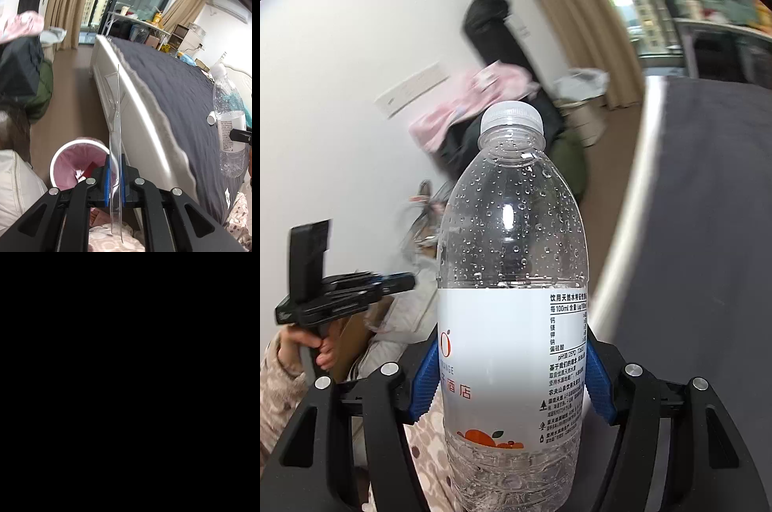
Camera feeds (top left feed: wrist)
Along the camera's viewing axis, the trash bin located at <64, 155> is 424 millimeters out.
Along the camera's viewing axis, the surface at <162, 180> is 289 millimeters out.
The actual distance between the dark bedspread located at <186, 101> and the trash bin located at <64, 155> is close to 623 millimeters.
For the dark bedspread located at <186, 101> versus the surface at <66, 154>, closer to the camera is the surface at <66, 154>.
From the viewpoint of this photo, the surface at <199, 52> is 1777 millimeters away.
